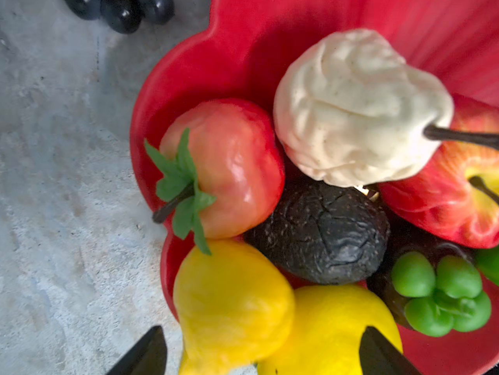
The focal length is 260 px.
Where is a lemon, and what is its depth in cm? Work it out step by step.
Pixel: (232, 292)
Edge pixels: (179, 318), (293, 310)
Span in the image = √((293 - 179)² + (318 - 310)²) = 114 px
Real span ≈ 5.0 cm
Distance from the camera = focal length × real span / span in the image = 260 × 5.0 / 114 = 11.4 cm
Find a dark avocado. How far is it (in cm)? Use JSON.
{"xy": [323, 233], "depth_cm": 13.0}
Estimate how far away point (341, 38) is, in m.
0.107
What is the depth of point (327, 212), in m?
0.131
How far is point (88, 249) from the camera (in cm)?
18.9
